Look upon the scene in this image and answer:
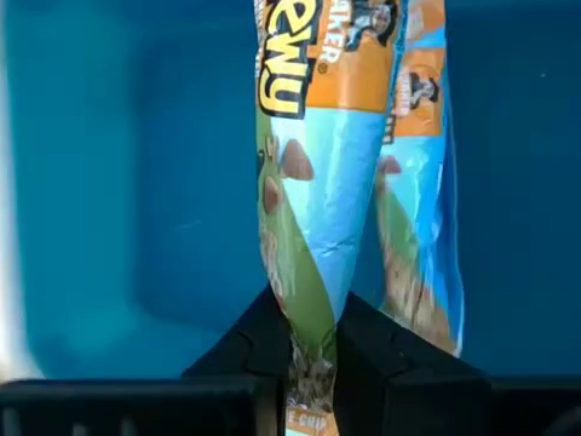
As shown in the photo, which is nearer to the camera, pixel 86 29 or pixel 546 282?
pixel 546 282

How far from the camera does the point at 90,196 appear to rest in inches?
8.47

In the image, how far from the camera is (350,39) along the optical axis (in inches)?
2.93

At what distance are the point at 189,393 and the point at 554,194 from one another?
156 millimetres

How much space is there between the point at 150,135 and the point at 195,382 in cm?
18.7

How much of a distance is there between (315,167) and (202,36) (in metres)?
0.135

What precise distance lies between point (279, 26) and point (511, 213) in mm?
121

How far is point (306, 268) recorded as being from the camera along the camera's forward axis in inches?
3.24

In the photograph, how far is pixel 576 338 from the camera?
15.3cm

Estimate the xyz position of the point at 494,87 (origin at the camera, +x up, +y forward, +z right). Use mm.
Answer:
(48, 149, 74)

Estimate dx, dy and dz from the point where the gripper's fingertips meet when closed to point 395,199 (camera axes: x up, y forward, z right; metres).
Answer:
(0.027, 0.024, 0.033)

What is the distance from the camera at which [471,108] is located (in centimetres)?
15.2

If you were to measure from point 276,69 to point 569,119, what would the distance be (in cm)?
11.9

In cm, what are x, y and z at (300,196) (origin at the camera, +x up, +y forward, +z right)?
(0.4, 8.1, 0.2)

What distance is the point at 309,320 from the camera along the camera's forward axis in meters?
0.082

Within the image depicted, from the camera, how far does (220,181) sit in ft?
0.633

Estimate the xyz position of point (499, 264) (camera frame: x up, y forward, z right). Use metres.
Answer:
(-0.018, 0.158, 0.081)

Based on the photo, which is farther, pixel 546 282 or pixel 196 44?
pixel 196 44

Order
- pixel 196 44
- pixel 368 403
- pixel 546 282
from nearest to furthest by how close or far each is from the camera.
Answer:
pixel 368 403 → pixel 546 282 → pixel 196 44

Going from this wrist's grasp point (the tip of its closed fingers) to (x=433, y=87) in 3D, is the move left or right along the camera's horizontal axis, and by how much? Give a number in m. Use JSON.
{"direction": "right", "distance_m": 0.042}

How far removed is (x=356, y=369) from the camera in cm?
7.2

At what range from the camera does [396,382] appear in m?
0.057

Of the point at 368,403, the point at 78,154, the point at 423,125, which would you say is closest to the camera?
the point at 368,403

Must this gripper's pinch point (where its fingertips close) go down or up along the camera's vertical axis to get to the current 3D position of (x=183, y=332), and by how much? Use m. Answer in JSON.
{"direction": "down", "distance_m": 0.044}

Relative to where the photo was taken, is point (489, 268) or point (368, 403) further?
point (489, 268)

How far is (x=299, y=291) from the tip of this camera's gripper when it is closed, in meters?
0.028

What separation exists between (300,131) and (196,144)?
0.414 ft
